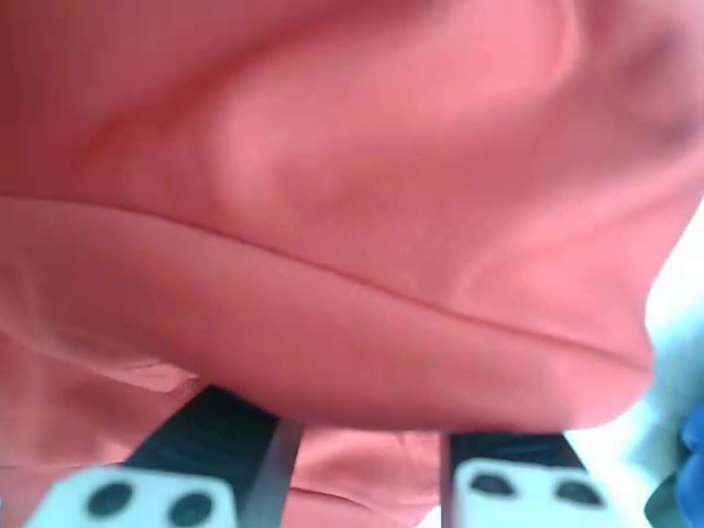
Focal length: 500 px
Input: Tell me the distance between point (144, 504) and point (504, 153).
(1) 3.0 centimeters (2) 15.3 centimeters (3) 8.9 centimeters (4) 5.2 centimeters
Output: (3) 8.9 centimeters
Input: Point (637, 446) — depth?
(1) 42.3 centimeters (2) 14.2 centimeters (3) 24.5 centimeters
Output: (2) 14.2 centimeters
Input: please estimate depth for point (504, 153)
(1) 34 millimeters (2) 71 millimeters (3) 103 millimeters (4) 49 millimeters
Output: (3) 103 millimeters
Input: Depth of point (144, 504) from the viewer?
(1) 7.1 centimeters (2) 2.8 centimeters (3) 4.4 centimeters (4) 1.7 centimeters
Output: (1) 7.1 centimeters
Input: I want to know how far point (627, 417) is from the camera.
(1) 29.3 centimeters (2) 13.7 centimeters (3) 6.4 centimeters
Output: (2) 13.7 centimeters
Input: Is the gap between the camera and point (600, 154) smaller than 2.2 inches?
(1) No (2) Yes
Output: (1) No
